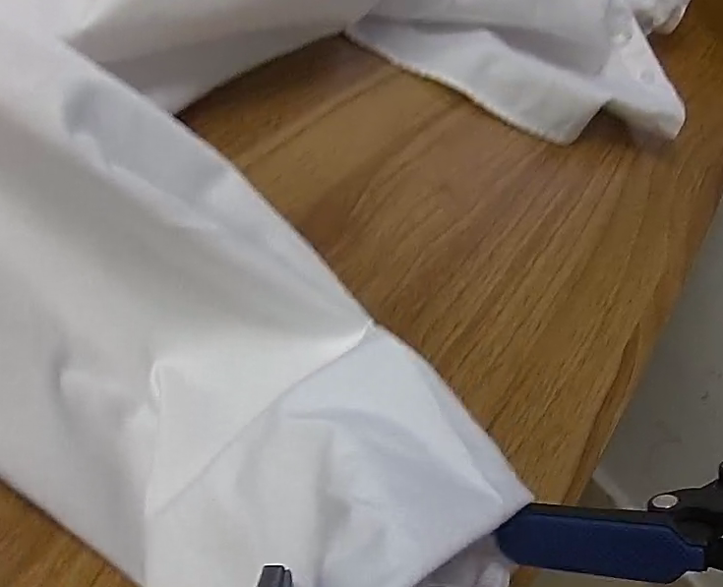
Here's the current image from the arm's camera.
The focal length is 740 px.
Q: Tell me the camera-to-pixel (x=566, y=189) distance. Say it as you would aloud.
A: forty-three centimetres
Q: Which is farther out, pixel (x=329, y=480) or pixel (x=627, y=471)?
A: pixel (x=627, y=471)
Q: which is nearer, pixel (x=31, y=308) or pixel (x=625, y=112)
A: pixel (x=31, y=308)
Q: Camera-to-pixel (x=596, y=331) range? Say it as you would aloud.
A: thirty-eight centimetres
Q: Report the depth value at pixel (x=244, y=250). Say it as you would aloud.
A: twenty-one centimetres
